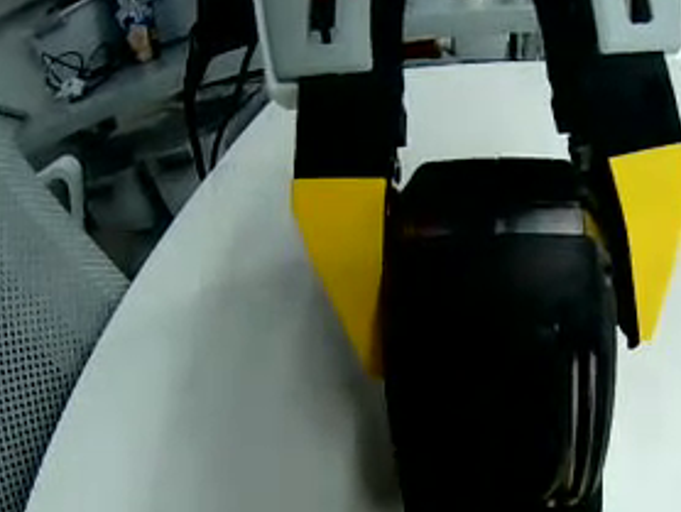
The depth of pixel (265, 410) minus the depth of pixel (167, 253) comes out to -10.3 centimetres.
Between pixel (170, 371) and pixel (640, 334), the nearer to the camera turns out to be pixel (640, 334).
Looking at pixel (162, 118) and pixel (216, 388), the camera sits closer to pixel (216, 388).
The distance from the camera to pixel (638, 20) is 9.6 centimetres.
